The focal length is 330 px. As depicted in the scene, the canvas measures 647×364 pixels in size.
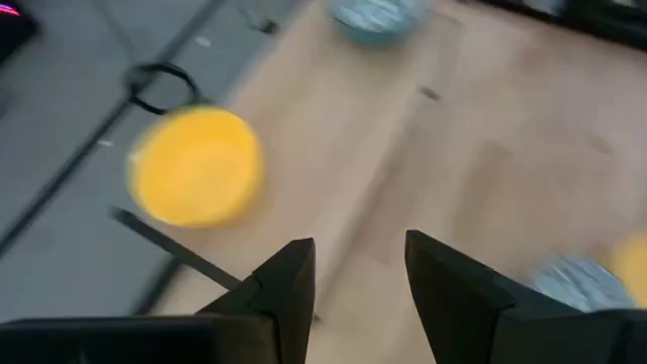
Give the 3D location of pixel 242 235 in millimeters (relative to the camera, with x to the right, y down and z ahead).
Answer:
(-86, 51, 335)

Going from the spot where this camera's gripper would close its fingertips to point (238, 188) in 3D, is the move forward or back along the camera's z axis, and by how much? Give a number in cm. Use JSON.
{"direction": "forward", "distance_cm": 21.9}

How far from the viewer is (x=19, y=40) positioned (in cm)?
172.3

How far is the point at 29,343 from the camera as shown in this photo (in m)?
0.036

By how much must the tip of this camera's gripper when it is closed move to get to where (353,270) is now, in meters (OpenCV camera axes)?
(0.028, 0.099, 0.347)

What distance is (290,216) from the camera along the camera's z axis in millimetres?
341

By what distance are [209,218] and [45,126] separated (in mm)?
1727

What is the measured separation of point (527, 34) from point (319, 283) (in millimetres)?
613

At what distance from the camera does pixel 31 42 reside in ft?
5.729

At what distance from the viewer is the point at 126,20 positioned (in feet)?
5.850

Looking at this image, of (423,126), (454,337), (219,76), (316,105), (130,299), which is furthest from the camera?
(219,76)

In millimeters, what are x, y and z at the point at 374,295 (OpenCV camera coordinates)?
(65, 149, 442)

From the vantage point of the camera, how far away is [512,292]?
6.4cm

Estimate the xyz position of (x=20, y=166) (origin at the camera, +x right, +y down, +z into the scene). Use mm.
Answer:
(-1354, -86, 1436)

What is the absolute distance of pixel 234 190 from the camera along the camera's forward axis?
32.9 cm

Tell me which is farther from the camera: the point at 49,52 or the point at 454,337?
the point at 49,52

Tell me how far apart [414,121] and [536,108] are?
0.204 m

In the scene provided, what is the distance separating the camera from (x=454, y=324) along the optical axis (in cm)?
7.4

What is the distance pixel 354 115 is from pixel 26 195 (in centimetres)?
163.3

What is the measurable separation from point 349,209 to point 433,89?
342 millimetres

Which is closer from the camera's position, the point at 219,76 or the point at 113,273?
the point at 113,273

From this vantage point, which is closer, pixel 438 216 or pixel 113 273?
pixel 438 216

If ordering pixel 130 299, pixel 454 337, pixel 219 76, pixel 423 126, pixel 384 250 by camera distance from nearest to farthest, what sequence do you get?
pixel 454 337 < pixel 384 250 < pixel 423 126 < pixel 130 299 < pixel 219 76

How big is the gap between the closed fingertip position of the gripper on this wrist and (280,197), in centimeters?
24.8

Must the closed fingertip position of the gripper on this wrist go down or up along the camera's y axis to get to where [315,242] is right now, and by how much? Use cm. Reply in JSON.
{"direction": "down", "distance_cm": 3.8}

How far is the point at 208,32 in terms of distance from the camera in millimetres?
1675

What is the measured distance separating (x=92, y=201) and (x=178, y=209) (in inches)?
52.73
